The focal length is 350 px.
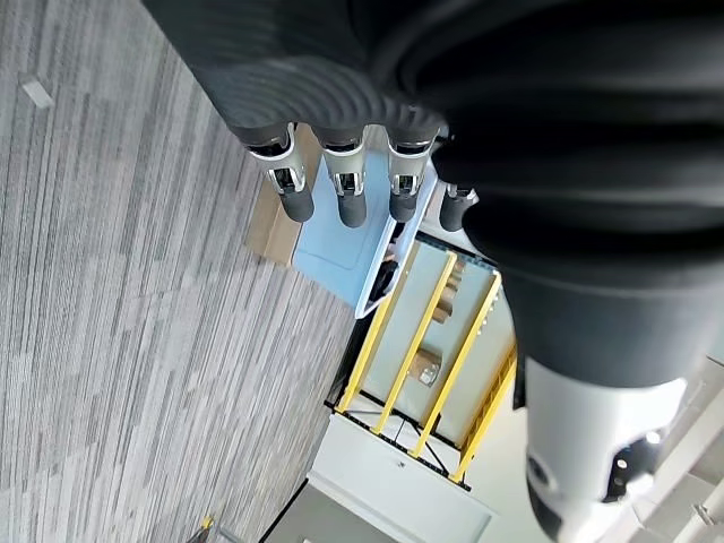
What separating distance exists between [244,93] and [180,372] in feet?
3.569

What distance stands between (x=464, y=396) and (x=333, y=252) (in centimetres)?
203.1

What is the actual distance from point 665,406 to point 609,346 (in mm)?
21

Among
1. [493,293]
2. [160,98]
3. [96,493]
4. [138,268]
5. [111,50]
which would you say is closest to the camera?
[111,50]

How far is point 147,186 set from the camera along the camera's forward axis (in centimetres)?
68.7

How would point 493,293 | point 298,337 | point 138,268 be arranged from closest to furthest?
1. point 138,268
2. point 298,337
3. point 493,293

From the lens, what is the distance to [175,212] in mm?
767

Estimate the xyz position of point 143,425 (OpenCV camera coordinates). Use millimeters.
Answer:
(-616, 364, 965)

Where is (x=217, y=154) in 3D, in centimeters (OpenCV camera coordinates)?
(-34.0, -30.9, 79.5)

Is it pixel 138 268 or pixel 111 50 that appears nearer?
pixel 111 50

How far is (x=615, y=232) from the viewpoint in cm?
5.6

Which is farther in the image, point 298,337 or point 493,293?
point 493,293

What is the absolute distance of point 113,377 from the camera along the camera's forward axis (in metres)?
0.818

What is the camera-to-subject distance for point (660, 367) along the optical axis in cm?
6.3

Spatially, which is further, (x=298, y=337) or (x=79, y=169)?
(x=298, y=337)

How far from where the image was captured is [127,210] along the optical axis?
2.216 feet

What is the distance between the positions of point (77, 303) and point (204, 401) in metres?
0.600

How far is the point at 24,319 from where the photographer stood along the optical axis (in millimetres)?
602

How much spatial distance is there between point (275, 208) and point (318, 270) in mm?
207

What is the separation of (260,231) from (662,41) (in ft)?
3.324

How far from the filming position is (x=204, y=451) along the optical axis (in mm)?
1308

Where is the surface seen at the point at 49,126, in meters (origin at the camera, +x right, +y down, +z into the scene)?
(-0.469, -0.244, 0.514)

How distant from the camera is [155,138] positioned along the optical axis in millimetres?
658
